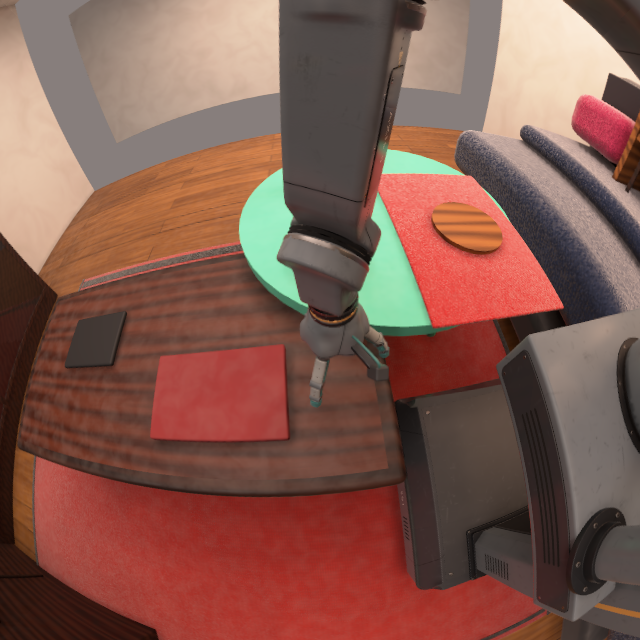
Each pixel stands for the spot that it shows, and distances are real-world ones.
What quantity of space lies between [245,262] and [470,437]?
0.695 metres

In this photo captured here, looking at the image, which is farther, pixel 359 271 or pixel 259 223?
pixel 259 223

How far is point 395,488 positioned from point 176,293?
0.818 meters

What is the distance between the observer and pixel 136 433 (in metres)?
0.451

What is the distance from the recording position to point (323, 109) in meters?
0.112

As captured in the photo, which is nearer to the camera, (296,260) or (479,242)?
(296,260)

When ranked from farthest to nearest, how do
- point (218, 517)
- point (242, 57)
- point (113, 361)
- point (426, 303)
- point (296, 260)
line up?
point (242, 57)
point (218, 517)
point (113, 361)
point (426, 303)
point (296, 260)

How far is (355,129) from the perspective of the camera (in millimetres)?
116

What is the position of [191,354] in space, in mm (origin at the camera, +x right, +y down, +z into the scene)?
(-262, 70, 518)

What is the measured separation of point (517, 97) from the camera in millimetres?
1393

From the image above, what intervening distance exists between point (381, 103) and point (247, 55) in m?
4.866

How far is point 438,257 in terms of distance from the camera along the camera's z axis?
54.5 centimetres

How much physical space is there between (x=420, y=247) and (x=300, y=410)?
41.9 cm

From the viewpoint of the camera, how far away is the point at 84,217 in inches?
72.87

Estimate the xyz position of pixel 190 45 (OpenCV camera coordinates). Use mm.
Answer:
(-1974, -4185, 2351)

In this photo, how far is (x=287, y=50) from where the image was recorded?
87 millimetres

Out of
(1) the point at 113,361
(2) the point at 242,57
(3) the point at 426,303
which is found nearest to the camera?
(3) the point at 426,303

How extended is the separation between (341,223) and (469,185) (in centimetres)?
77.6

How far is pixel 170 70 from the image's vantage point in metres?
2.625

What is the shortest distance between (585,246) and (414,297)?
1.888 ft

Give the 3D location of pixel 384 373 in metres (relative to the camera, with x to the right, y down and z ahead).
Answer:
(0.076, 0.063, 0.313)

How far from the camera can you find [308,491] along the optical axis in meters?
0.393

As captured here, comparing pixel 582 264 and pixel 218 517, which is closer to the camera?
pixel 582 264
